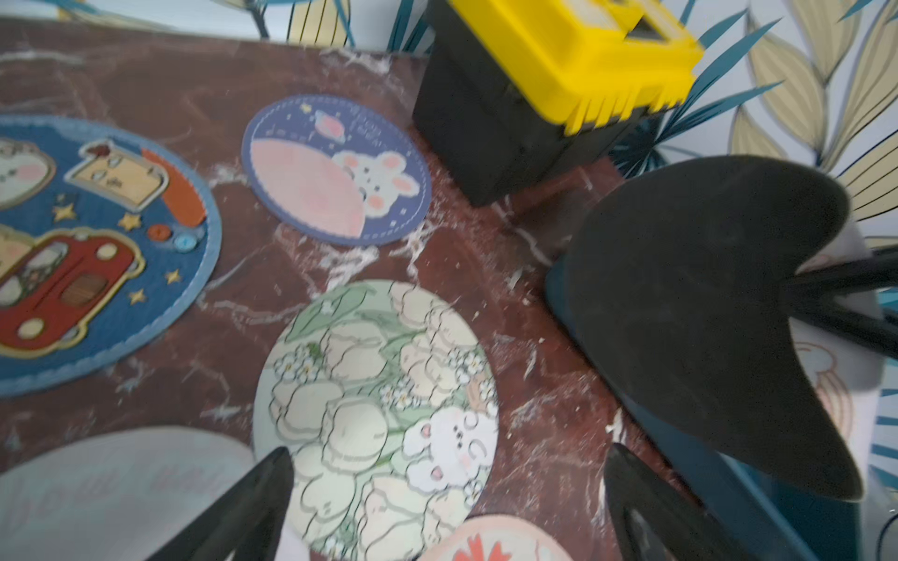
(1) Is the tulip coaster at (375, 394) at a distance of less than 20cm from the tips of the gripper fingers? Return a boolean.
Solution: True
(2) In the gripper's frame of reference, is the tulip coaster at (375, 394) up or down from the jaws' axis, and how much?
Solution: Down: 8.8cm
